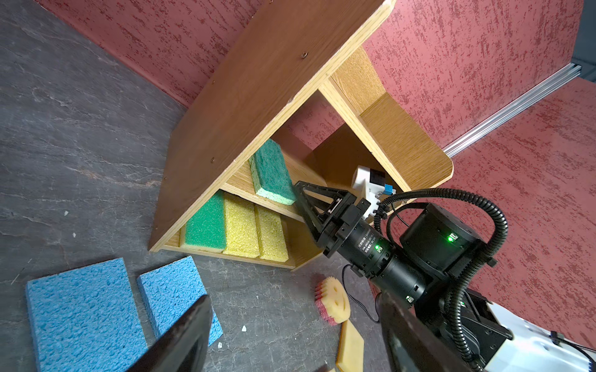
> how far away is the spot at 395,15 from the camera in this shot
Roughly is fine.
51 cm
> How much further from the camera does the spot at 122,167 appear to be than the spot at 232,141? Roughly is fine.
10 cm
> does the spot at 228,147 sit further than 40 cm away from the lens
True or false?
false
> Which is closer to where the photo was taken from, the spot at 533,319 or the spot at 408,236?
the spot at 408,236
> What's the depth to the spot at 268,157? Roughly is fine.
33 cm
